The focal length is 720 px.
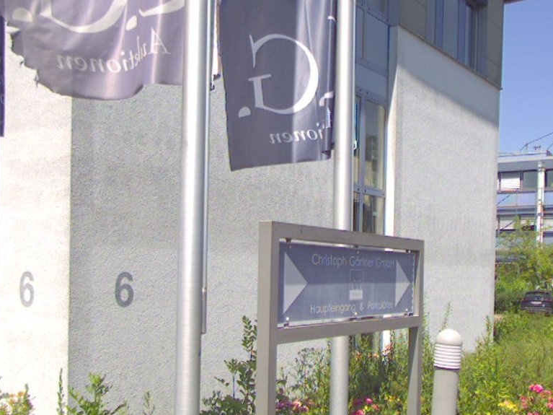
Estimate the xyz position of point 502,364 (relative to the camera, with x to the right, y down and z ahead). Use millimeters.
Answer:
(2215, 1482, 7007)

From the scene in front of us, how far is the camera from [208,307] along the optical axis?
3138 millimetres

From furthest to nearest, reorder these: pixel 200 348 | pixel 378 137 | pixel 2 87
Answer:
pixel 378 137
pixel 2 87
pixel 200 348

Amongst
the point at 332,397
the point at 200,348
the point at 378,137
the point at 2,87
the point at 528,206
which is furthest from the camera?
the point at 528,206

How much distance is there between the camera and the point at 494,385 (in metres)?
5.86

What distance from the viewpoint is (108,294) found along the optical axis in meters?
8.10

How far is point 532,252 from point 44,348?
40723mm

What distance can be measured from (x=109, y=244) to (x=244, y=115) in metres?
3.99

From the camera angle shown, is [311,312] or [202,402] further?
[202,402]

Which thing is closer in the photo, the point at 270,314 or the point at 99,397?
the point at 270,314

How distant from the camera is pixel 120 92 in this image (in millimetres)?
3527

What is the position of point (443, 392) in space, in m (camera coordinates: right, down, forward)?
(1.50, 1.61, 6.41)

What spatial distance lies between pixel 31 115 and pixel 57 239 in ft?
4.87

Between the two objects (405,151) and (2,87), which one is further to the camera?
(405,151)

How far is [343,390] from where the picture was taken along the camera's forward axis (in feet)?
23.5

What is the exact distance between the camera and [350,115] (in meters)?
4.49

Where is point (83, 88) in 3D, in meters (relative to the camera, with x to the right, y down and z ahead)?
(-0.94, -0.55, 3.50)

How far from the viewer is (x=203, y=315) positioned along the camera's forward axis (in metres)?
3.14

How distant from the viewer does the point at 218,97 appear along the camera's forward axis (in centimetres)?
324

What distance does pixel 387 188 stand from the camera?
1396 cm

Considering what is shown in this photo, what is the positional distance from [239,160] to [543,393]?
3.17m

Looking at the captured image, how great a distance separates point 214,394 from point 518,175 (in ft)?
158

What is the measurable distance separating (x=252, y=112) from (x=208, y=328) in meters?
1.88
